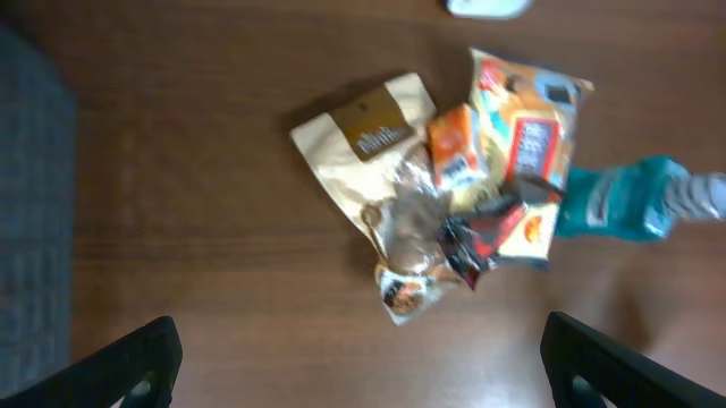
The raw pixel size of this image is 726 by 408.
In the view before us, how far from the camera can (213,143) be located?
377 mm

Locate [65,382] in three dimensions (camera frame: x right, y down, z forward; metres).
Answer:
(-0.051, 0.030, 0.062)

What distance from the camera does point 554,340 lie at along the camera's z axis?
91 millimetres

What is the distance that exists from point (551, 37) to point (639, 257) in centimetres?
28.8

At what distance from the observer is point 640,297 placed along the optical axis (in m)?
0.443

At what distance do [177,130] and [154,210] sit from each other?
8.3cm

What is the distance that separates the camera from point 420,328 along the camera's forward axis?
402mm

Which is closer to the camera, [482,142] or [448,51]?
[482,142]

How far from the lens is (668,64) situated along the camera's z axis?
18.27 inches

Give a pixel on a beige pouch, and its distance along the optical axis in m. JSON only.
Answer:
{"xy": [365, 138], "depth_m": 0.364}

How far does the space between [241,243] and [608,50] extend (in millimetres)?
493

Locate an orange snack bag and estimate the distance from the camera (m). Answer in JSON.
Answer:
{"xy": [528, 135], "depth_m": 0.374}

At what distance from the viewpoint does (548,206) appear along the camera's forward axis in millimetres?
375

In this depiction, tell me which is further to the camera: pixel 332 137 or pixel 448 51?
pixel 448 51

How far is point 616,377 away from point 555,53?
466 mm

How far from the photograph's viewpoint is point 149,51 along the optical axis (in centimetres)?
37.1

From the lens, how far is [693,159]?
18.23 inches

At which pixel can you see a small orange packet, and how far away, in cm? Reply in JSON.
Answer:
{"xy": [455, 158], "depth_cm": 35.9}

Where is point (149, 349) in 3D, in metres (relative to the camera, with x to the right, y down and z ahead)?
(-0.048, 0.032, 0.082)

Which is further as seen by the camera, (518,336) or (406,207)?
(518,336)
